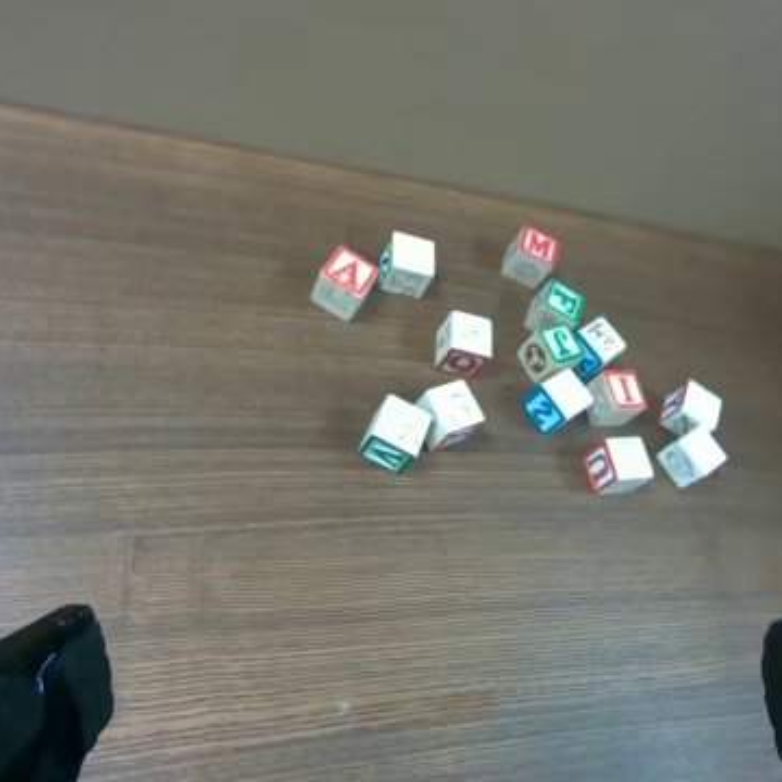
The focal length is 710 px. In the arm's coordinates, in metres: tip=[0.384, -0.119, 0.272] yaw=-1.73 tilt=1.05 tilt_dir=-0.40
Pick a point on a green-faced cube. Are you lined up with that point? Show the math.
Green-faced cube: at (392, 444)
Going straight down, the gripper lands at: (210, 761)
Gap right in the image: about 0.070 m
Gap up in the image: about 0.163 m
Image right, in the arm's axes = (cos(yaw), sin(yaw)) = (cos(-1.73), sin(-1.73)) = (-0.159, -0.987)
Image up, in the arm's axes = (-sin(yaw), cos(yaw)) = (0.987, -0.159)
Move = gap right * image right + gap up * image up = 0.070 * (-0.159, -0.987) + 0.163 * (0.987, -0.159) = (0.150, -0.095) m
New position = tip + move = (0.384, -0.119) + (0.150, -0.095) = (0.534, -0.214) m
Length of the move = sqrt(0.150^2 + (-0.095)^2) = 0.178 m
Lined up (within 0.02 m)? 0.178 >= 0.02, so no
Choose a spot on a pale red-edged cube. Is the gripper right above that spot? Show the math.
Pale red-edged cube: at (617, 398)
Going straight down, the gripper lands at: (210, 761)
Gap right in the image: about 0.231 m
Gap up in the image: about 0.228 m
Image right, in the arm's axes = (cos(yaw), sin(yaw)) = (cos(-1.73), sin(-1.73)) = (-0.159, -0.987)
Image up, in the arm's axes = (-sin(yaw), cos(yaw)) = (0.987, -0.159)
Move = gap right * image right + gap up * image up = 0.231 * (-0.159, -0.987) + 0.228 * (0.987, -0.159) = (0.188, -0.264) m
New position = tip + move = (0.384, -0.119) + (0.188, -0.264) = (0.572, -0.383) m
Length of the move = sqrt(0.188^2 + (-0.264)^2) = 0.324 m
Lined up (within 0.02 m)? 0.324 >= 0.02, so no
